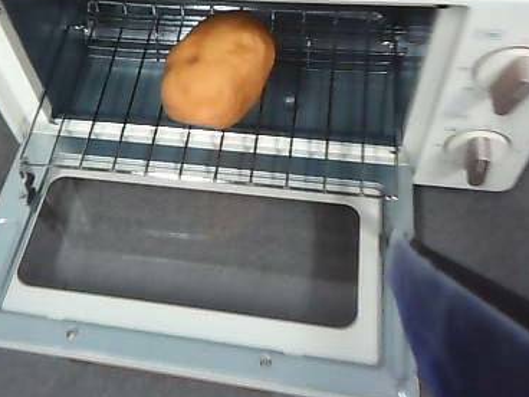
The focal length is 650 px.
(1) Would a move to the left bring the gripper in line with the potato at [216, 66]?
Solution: no
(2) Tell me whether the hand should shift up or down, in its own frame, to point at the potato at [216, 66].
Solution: down
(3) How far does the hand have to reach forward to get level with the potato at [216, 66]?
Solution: about 27.2 cm
